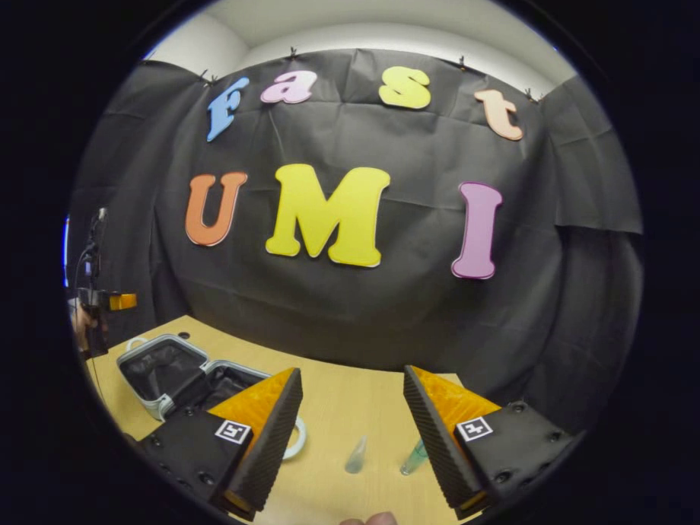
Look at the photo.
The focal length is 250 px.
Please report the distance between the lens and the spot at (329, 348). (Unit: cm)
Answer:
78.1 cm
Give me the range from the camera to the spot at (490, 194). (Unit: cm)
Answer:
69.1 cm
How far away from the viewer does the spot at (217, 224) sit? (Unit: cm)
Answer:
83.8 cm
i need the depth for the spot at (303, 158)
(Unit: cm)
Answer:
77.0 cm
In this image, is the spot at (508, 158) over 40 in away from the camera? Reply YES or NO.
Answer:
NO
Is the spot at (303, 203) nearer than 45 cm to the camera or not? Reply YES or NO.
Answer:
NO
